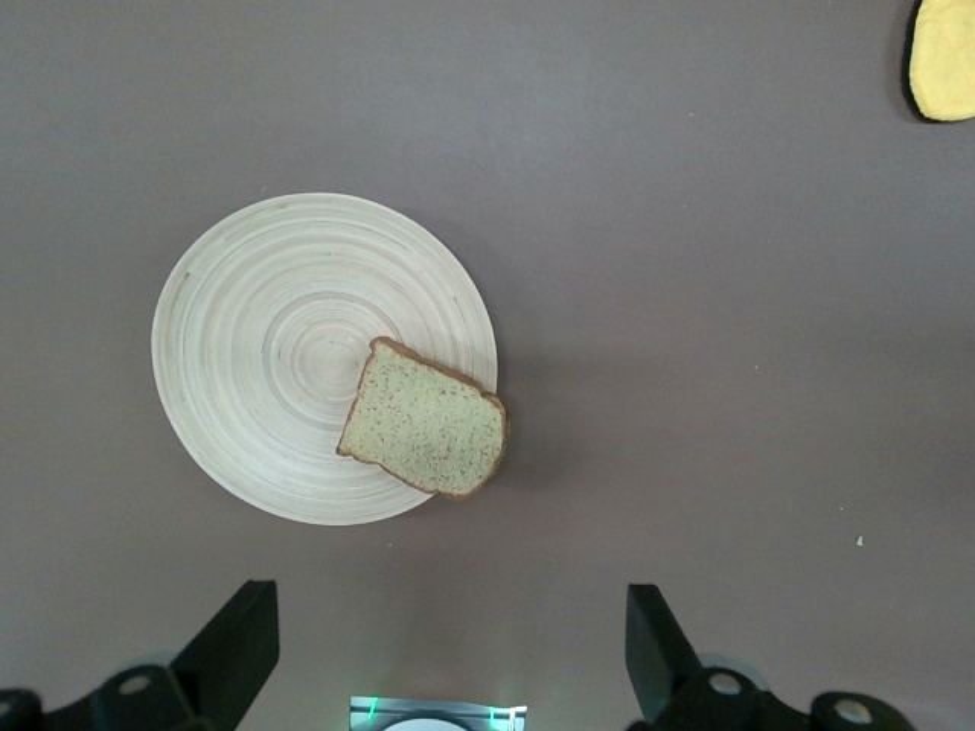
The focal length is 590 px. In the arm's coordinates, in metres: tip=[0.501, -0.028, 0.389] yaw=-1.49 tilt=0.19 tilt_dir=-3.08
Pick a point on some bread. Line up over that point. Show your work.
Bread: pixel (421, 422)
Where the gripper would land: (480, 329)
Gap right in the image ≈ -0.054 m
Gap up in the image ≈ -0.079 m
Image right, in the arm's axes = (cos(yaw), sin(yaw)) = (cos(-1.49), sin(-1.49)) = (0.081, -0.997)
Image up, in the arm's axes = (-sin(yaw), cos(yaw)) = (0.997, 0.081)
Move = gap right · image right + gap up · image up = -0.054 · (0.081, -0.997) + (-0.079) · (0.997, 0.081) = (-0.083, 0.047) m
Goal = tip + move = (0.501, -0.028) + (-0.083, 0.047) = (0.418, 0.019) m
Distance to move = √((-0.083)² + 0.047²) = 0.095 m
Lined up before moving (within 0.02 m)? 0.095 ≥ 0.02, so no
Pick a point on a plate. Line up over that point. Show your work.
Plate: pixel (271, 308)
Where the gripper would land: (480, 329)
Gap right in the image ≈ -0.185 m
Gap up in the image ≈ 0.018 m
Image right, in the arm's axes = (cos(yaw), sin(yaw)) = (cos(-1.49), sin(-1.49)) = (0.081, -0.997)
Image up, in the arm's axes = (-sin(yaw), cos(yaw)) = (0.997, 0.081)
Move = gap right · image right + gap up · image up = -0.185 · (0.081, -0.997) + 0.018 · (0.997, 0.081) = (0.003, 0.186) m
Goal = tip + move = (0.501, -0.028) + (0.003, 0.186) = (0.504, 0.158) m
Distance to move = √(0.003² + 0.186²) = 0.186 m
Lined up before moving (within 0.02 m)? 0.186 ≥ 0.02, so no
